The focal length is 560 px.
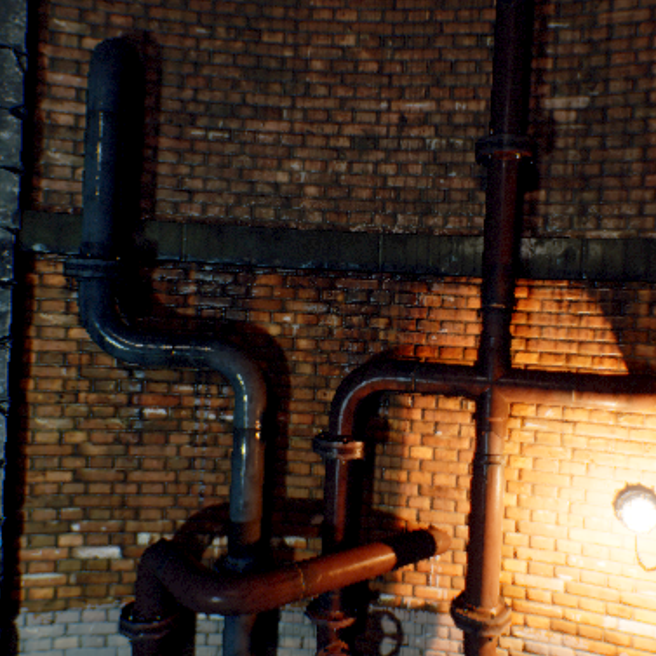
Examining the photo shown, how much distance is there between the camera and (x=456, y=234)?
389 cm

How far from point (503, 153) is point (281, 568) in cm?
283

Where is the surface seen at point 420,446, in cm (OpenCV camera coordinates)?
(69, 86, 397)

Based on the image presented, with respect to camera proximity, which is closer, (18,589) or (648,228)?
(648,228)

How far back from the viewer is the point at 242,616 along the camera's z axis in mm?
3872

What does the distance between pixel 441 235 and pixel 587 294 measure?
1079 mm

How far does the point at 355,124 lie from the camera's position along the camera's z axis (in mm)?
4060

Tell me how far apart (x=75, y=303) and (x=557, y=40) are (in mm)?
3831

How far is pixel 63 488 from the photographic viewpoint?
4231 millimetres

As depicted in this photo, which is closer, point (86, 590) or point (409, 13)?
point (409, 13)

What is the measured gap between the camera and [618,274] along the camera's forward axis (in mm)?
3397

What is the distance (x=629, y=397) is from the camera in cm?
315

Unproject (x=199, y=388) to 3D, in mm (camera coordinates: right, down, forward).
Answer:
(-902, 446, 4230)

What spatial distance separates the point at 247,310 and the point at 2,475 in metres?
1.91

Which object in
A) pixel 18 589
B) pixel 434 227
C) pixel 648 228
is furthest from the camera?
pixel 18 589

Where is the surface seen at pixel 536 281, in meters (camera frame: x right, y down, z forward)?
(1.47, -0.32, 3.71)

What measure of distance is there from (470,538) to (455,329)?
1.40 m

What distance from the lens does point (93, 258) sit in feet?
12.2

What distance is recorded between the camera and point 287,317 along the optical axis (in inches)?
164

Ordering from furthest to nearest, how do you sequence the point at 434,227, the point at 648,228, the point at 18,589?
the point at 18,589, the point at 434,227, the point at 648,228

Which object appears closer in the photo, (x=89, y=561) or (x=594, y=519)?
(x=594, y=519)

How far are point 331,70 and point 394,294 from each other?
66.9 inches

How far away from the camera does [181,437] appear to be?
13.9 ft
